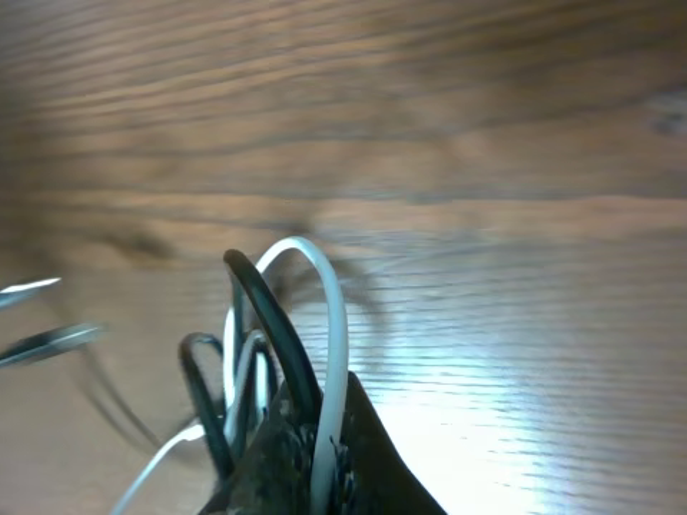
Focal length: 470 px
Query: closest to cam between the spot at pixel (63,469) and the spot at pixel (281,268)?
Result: the spot at pixel (281,268)
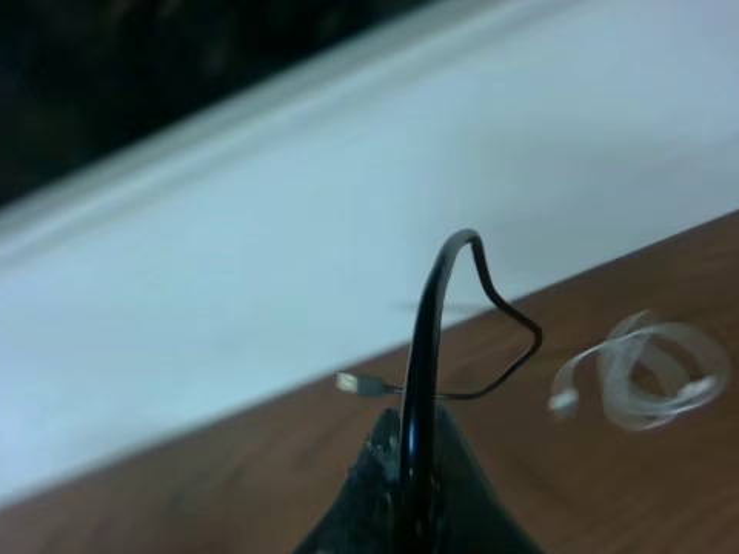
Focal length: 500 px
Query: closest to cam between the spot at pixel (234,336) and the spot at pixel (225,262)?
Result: the spot at pixel (225,262)
